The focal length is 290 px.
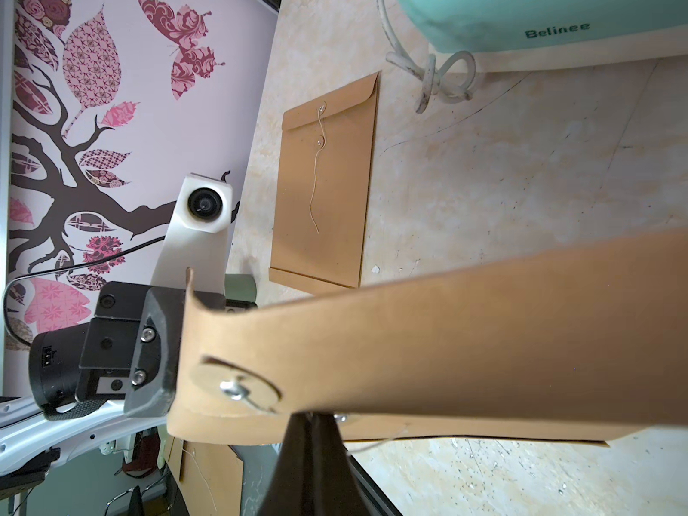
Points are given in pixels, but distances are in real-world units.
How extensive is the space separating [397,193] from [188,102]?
21.28 inches

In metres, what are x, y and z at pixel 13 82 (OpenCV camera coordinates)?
(-0.554, -0.274, 0.408)

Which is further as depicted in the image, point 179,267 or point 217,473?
point 217,473

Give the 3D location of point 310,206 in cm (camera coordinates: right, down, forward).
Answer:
(-6.6, -9.2, 53.6)

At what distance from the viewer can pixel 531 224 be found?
0.32 meters

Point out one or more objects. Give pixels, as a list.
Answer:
- string button [234, 387]

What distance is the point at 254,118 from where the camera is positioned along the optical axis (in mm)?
746

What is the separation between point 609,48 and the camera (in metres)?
0.26

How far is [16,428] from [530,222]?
21.05 inches

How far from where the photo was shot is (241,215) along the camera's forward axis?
705mm

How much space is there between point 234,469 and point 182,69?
0.86m

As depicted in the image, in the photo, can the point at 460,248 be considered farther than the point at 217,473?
No

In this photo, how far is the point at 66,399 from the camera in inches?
7.31

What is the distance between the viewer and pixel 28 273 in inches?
20.06

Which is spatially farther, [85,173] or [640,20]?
[85,173]

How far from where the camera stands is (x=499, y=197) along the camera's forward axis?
1.115ft

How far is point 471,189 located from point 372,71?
0.25 meters

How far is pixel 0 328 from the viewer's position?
19.22 inches
